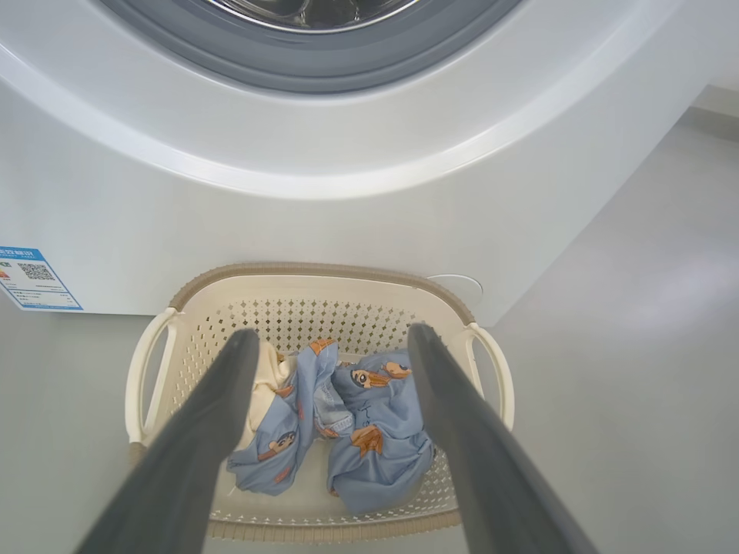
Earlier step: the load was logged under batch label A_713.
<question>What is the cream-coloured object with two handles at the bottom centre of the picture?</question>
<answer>A laundry basket</answer>
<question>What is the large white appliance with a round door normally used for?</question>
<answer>Washing clothes</answer>
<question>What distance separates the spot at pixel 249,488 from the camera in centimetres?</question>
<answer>32.9 cm</answer>
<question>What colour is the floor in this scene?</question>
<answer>Grey</answer>
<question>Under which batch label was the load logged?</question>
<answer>A_713</answer>
